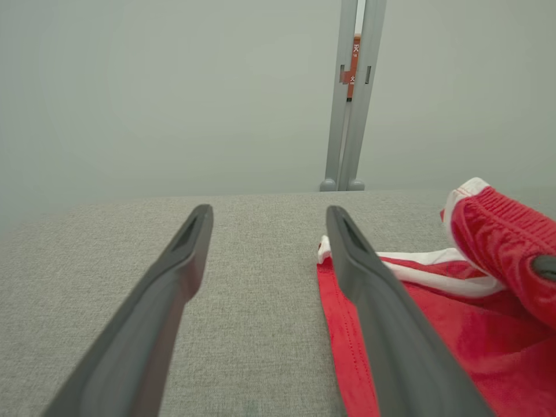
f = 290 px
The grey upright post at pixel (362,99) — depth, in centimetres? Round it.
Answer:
61
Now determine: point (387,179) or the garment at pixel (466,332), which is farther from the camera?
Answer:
point (387,179)
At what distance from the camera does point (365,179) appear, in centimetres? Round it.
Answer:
71
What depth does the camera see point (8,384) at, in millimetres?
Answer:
171
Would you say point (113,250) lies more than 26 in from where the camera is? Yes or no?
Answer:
no
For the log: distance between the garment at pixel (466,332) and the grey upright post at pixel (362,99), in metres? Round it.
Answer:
0.52
